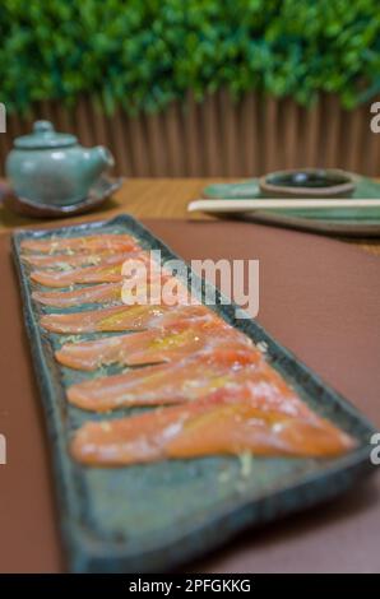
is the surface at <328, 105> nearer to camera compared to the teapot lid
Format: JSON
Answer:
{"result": false}
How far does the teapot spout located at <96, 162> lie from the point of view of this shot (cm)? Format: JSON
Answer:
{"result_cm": 80}
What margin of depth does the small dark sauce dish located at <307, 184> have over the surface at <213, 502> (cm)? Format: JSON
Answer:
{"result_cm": 36}
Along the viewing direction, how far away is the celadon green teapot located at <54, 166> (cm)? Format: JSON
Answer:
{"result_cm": 77}
